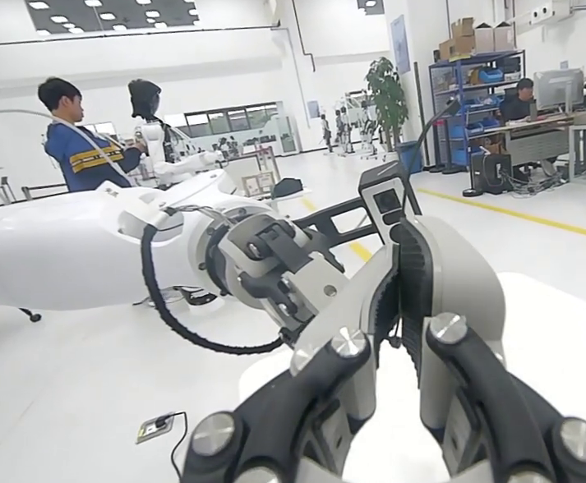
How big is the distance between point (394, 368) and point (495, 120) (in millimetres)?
4853

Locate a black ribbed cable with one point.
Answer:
[145,270]

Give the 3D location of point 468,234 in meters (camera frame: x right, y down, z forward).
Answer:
(1.452, -0.059, 2.786)

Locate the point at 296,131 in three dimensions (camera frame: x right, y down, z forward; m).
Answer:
(0.154, -2.184, 7.472)

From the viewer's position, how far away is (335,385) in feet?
0.265

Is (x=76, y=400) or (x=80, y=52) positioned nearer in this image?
(x=76, y=400)

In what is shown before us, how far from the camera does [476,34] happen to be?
412.8 centimetres

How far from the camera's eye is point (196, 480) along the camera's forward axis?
0.237 ft

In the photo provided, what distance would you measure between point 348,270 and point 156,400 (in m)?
1.405

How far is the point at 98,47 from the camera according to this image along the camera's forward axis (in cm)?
716.6

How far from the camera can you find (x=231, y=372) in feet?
6.282

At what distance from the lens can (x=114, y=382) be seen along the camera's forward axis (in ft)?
7.106

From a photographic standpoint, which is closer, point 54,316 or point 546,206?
point 546,206

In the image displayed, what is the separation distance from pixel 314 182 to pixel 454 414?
572.7 cm

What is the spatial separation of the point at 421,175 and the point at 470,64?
165.4 centimetres

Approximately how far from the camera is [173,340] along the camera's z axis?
7.970 feet

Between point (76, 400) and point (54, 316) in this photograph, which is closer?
point (76, 400)

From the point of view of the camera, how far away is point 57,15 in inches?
280.55
